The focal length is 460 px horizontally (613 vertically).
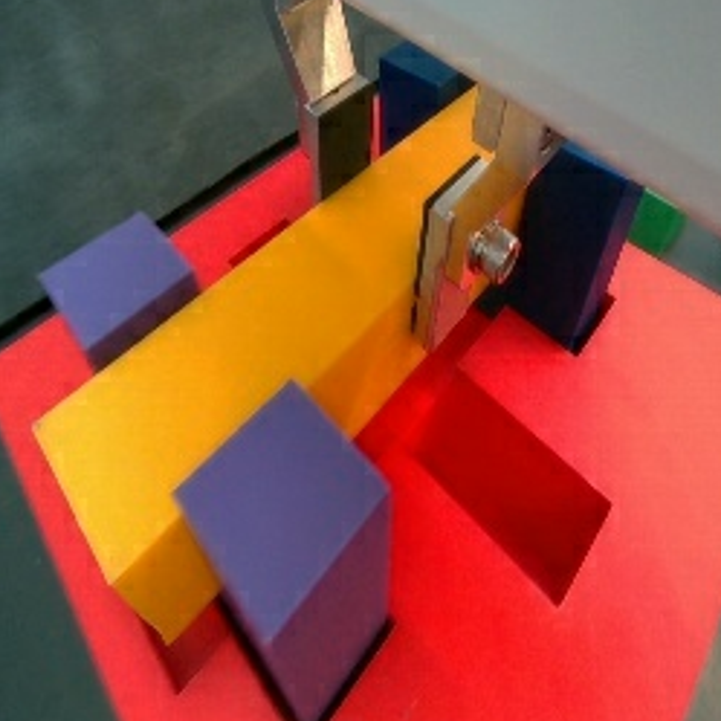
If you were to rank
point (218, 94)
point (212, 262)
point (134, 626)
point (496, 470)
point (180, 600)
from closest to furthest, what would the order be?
point (180, 600) → point (134, 626) → point (496, 470) → point (212, 262) → point (218, 94)

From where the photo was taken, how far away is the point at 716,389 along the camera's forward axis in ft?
0.534

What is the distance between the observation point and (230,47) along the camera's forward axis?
329mm

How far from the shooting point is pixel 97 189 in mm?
285

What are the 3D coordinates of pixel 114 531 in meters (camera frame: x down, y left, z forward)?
(0.025, 0.047, 0.086)

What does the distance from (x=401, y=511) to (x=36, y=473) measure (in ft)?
0.403

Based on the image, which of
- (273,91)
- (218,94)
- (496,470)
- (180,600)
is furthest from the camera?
(273,91)

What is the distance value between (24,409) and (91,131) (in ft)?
0.581

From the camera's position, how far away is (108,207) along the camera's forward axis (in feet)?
0.945

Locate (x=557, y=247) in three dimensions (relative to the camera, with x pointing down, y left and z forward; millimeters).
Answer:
(-30, -69, 158)

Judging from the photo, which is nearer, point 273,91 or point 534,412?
point 534,412

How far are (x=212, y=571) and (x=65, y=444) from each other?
0.038m

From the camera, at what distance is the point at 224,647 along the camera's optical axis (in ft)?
0.399

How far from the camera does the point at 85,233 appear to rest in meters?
0.281

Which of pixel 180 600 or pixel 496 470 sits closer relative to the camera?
pixel 180 600

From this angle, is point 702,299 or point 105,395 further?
point 702,299

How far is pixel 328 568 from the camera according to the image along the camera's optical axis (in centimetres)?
7.9

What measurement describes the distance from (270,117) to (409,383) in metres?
0.238

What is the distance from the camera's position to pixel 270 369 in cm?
10.7

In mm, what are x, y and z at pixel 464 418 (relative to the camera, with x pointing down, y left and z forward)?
(17, -41, 179)

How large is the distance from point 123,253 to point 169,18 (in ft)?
0.817

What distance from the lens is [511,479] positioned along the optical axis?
17.4cm
